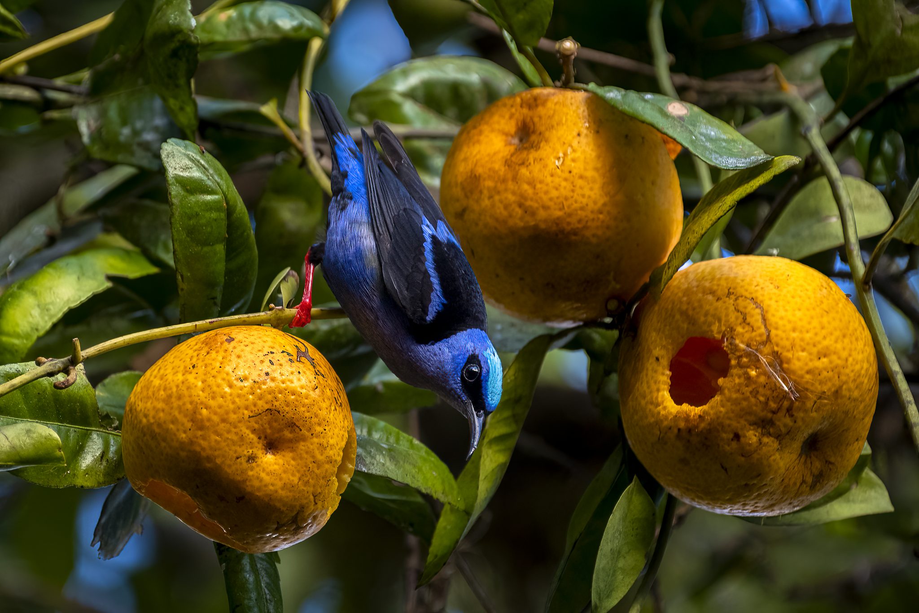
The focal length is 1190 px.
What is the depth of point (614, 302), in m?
0.32
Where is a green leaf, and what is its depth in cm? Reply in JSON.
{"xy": [489, 456], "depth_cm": 31.7}
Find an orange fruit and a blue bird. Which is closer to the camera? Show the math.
Orange fruit: pixel (748, 386), depth ~ 27.5 cm
Blue bird: pixel (404, 274), depth ~ 35.1 cm
Depths: 27.5 < 35.1
Closer to the camera: orange fruit
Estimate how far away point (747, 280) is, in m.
0.28
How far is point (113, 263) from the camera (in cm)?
35.9
